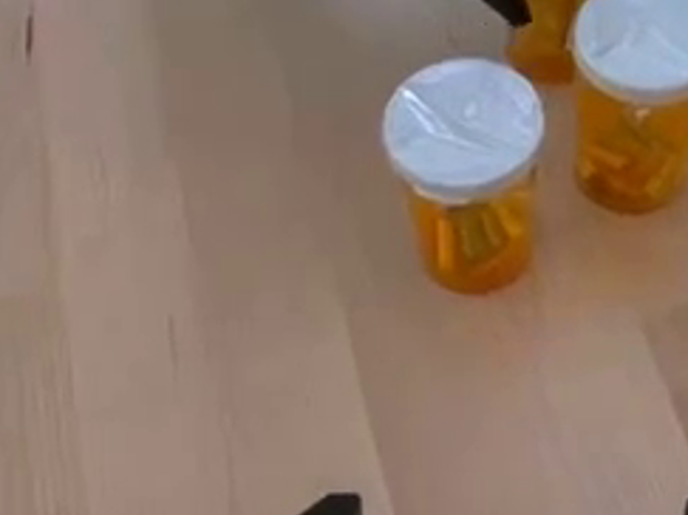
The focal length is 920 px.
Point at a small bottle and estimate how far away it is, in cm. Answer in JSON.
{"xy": [462, 111], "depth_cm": 25.5}
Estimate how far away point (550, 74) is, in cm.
33.7
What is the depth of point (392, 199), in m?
0.324
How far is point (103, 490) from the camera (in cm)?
28.7
